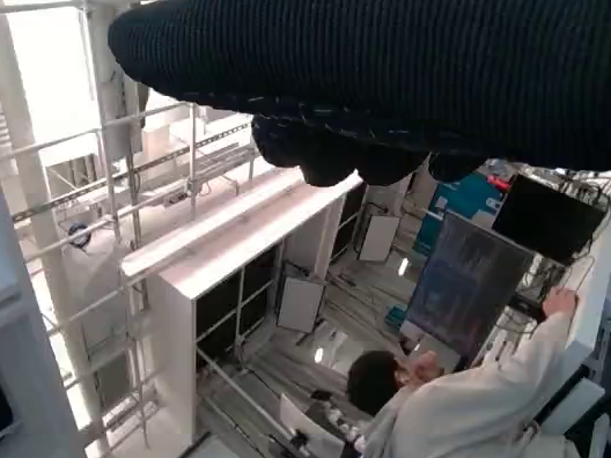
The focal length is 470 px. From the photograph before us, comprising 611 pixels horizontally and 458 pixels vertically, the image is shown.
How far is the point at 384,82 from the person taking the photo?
64 millimetres

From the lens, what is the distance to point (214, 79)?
7.9cm

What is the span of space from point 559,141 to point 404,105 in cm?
2.1

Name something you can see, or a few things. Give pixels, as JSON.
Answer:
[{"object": "seated person", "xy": [455, 415]}]

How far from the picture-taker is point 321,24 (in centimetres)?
6.5

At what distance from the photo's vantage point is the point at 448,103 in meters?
0.062

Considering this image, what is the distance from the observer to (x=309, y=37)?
0.067 m

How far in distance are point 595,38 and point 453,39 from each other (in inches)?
0.63

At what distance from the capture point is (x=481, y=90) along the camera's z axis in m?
0.059

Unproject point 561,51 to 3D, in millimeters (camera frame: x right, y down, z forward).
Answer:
(30, -21, 53)

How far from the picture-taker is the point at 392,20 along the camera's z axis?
0.061 metres

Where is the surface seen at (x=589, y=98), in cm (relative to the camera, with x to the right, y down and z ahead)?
(3.3, -1.5, 5.3)

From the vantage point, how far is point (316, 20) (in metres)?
0.065

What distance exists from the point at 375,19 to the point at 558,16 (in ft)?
0.073

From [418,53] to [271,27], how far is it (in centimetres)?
2.3
